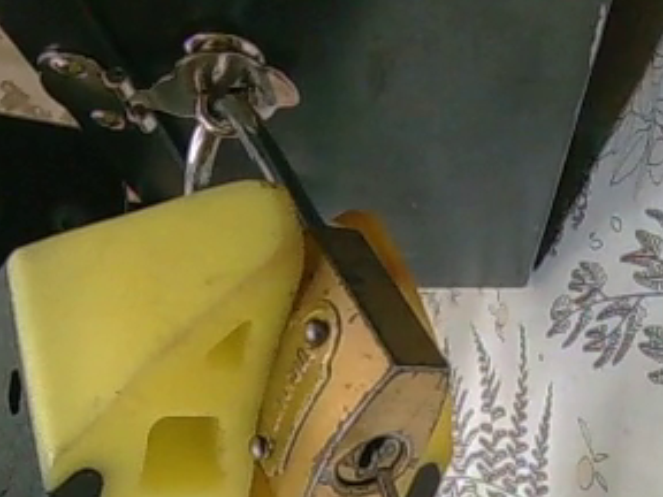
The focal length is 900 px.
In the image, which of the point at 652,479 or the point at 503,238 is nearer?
the point at 652,479

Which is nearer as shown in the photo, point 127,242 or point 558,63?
point 127,242

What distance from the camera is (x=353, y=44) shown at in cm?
14.3

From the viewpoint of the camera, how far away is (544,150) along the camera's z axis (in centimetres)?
18.0

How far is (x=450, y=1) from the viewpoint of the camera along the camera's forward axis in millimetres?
135

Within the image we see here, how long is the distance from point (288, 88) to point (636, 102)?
88 millimetres

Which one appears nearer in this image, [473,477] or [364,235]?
[364,235]

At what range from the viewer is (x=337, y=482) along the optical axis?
9.9cm

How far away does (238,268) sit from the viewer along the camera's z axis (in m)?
0.10

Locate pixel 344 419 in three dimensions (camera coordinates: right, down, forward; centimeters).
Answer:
(0.1, 1.8, 9.5)

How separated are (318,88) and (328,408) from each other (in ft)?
0.23

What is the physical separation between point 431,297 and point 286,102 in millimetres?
199

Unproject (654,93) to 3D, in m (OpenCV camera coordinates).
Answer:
(0.069, -0.033, 0.191)

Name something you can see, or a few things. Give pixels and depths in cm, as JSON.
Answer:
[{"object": "small brass padlock", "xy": [351, 380], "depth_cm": 9.5}]

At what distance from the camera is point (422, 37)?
0.468 feet

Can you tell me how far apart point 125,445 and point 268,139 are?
0.165 ft

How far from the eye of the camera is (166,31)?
0.451 feet

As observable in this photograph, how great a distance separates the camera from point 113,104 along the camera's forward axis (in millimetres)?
151
